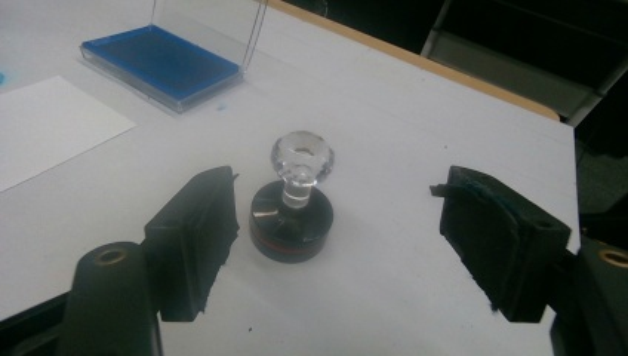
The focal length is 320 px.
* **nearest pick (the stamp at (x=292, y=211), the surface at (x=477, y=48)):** the stamp at (x=292, y=211)
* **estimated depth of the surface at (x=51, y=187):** 21.1 cm
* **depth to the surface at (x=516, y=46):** 144.5 cm
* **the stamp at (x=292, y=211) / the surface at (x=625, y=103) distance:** 176.7 cm
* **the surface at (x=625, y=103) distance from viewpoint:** 133.4 cm
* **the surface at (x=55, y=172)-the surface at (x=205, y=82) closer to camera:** the surface at (x=55, y=172)
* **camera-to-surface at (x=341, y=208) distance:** 24.4 cm
